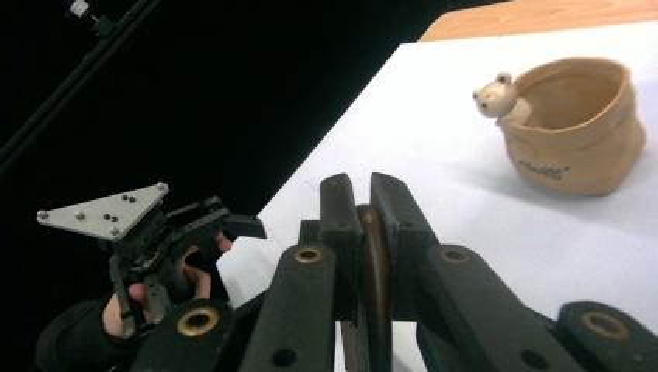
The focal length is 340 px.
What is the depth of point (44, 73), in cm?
89.3
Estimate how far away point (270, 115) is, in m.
1.202
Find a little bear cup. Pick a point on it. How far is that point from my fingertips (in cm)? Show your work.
Where the fingertips would meet: pixel (355, 205), depth ≈ 11.2 cm
Little bear cup: pixel (574, 143), depth ≈ 21.3 cm
Ahead = object depth - fingertip depth = 21.3 - 11.2 = 10.1 cm
Right of the fingertips ≈ 14.8 cm
Down from the fingertips ≈ -3.3 cm
Distance = √(ahead² + right² + down²) = √(10.1² + 14.8² + (-3.3)²) = 18.2 cm
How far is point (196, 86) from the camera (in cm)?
105.7
